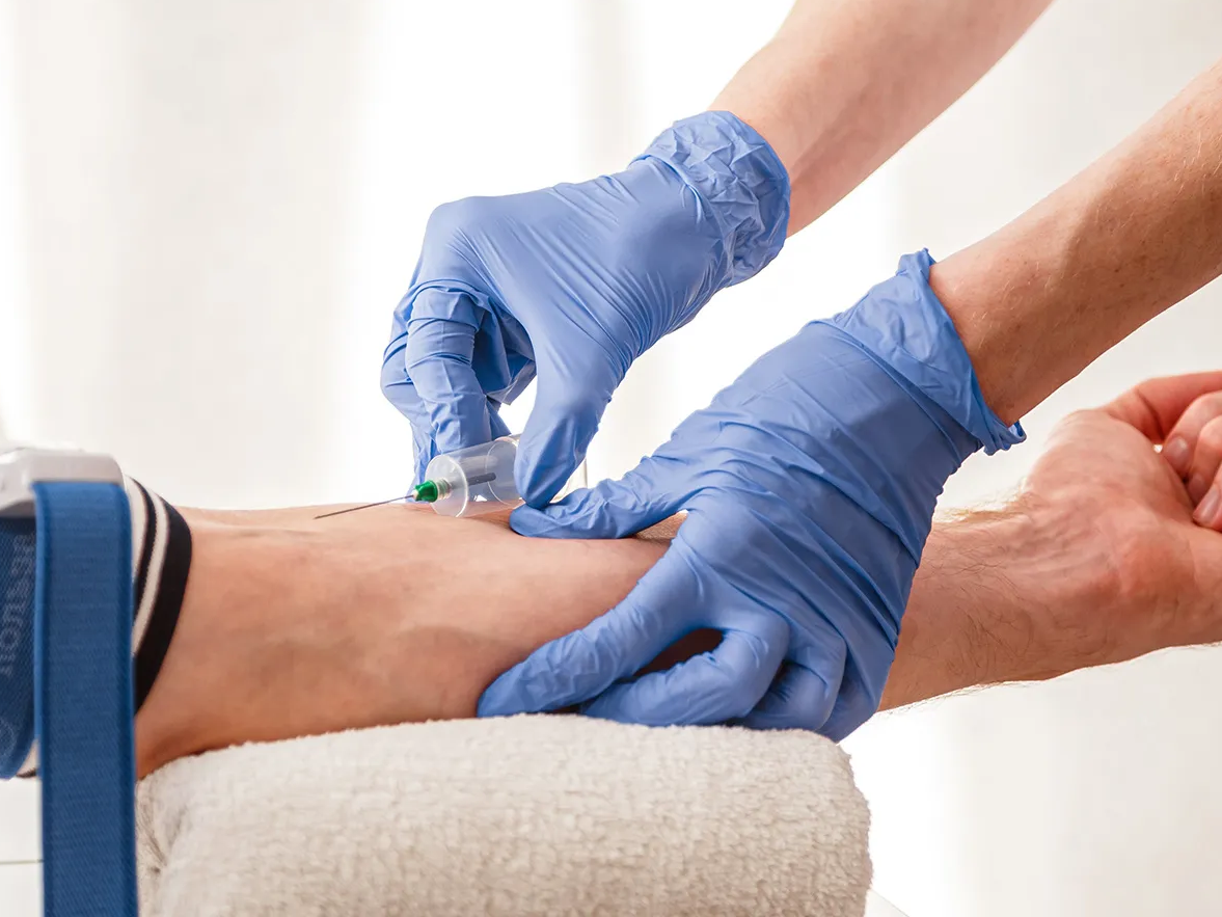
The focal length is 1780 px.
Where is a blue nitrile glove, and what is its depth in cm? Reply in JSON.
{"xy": [777, 529], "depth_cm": 61.9}
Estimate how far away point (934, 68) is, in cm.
83.9
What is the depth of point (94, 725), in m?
0.483
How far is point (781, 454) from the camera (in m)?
0.635
